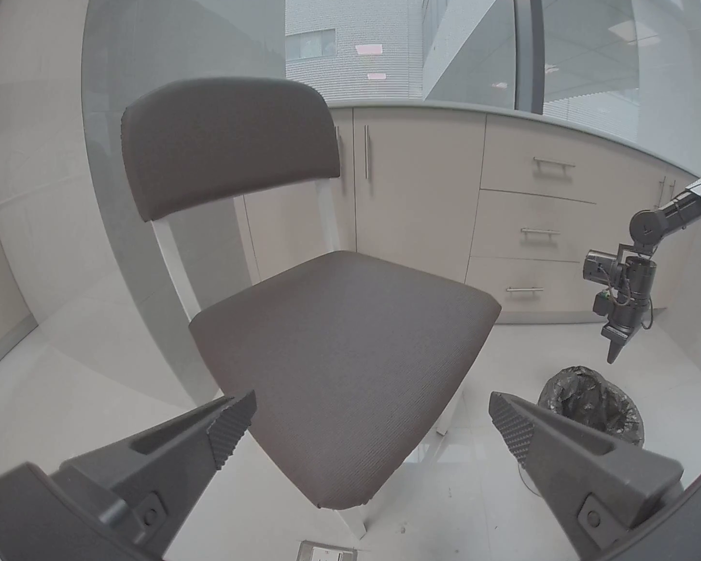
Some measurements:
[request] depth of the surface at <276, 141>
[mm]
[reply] The surface at <276, 141> sits about 398 mm away.
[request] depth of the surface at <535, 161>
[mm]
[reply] The surface at <535, 161> sits about 584 mm away.
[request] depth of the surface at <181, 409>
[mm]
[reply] The surface at <181, 409> sits about 661 mm away.
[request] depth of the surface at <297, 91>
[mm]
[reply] The surface at <297, 91> sits about 397 mm away.
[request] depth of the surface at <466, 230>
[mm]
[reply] The surface at <466, 230> sits about 733 mm away.
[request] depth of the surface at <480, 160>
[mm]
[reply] The surface at <480, 160> sits about 622 mm away.
